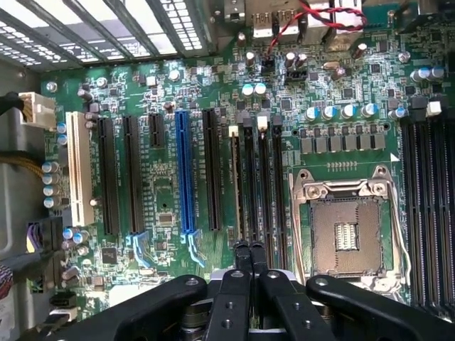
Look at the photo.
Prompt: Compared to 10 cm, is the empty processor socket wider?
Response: no

